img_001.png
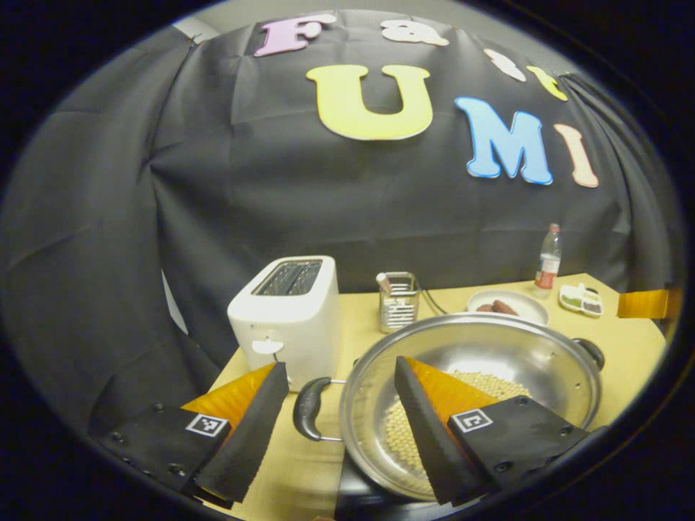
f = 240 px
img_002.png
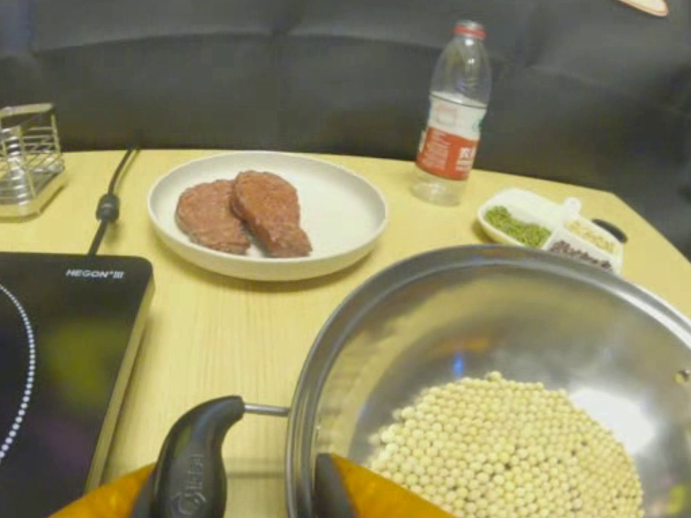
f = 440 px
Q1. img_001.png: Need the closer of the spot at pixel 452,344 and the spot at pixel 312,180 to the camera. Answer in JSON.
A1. {"value": "spot at pixel 452,344"}

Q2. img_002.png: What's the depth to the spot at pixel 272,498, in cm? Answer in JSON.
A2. {"value_cm": 17.9}

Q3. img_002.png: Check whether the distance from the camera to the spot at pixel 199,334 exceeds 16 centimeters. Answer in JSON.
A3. {"value": true}

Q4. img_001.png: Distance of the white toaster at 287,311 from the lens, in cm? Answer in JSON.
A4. {"value_cm": 25.5}

